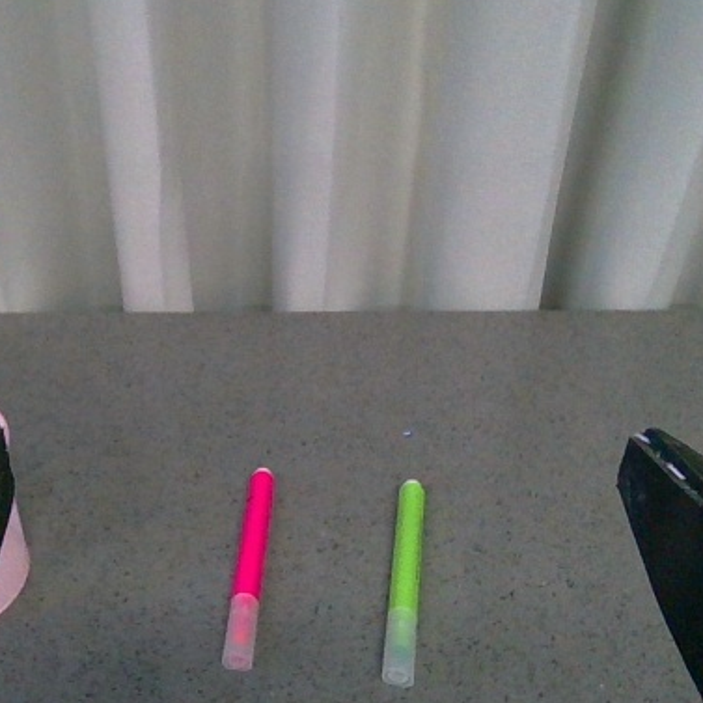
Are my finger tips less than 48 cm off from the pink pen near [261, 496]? yes
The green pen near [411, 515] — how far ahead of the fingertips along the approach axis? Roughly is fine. approx. 0.24 m
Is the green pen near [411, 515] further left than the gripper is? no
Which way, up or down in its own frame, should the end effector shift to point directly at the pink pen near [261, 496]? down
